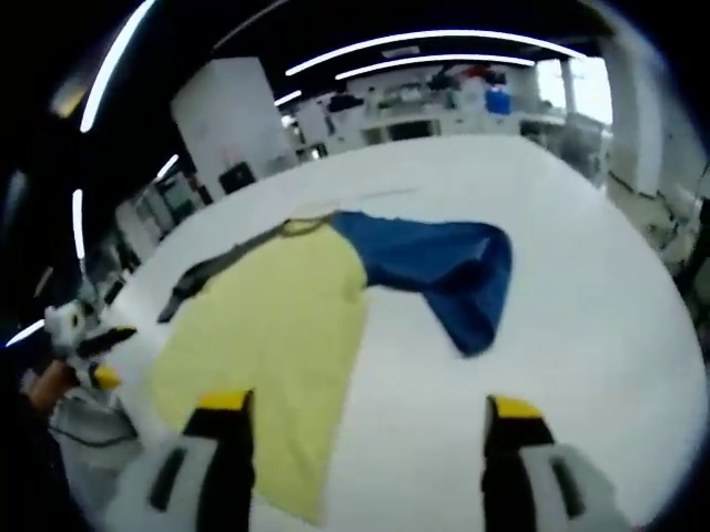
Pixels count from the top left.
Q1. If I'm looking through this camera, how far away is point <507, 328>?
A1. 17.6 cm.

Q2. What's the depth to point <184, 164>?
A2. 221.3 cm.

Q3. Which one is closer to the lens, point <347, 147> or point <385, 308>, in this image?
A3. Point <385, 308>.

Q4. From this vantage point, how far off is point <468, 411>?
A4. 13.9 cm.

